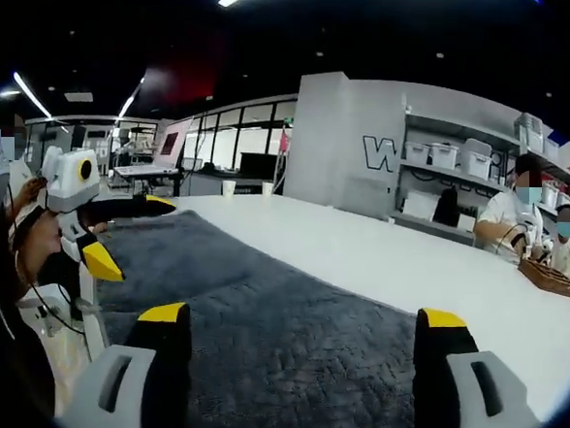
How far does the camera sit from the point at [392, 201]? (Unit: centimeters) -> About 195 cm from the camera.
How far does the camera sit from the point at [464, 211]? (Unit: centimeters) -> About 182 cm from the camera.
How far does the camera sit from the point at [274, 273]? (Unit: centimeters) -> About 34 cm from the camera.
How far does the camera sit from the point at [217, 169]? (Unit: centimeters) -> About 307 cm from the camera.
How far does the camera sit from the point at [303, 187]? (Unit: centimeters) -> About 295 cm from the camera.
How far does the camera sit from the point at [225, 153]? (Unit: centimeters) -> About 493 cm from the camera.
Between the point at [257, 297] and the point at [225, 153], what's the distance? (Unit: centimeters) -> My estimate is 517 cm.
Could you estimate how far the point at [257, 297] is from the camera? (Unit: centimeters) -> Estimated at 27 cm.
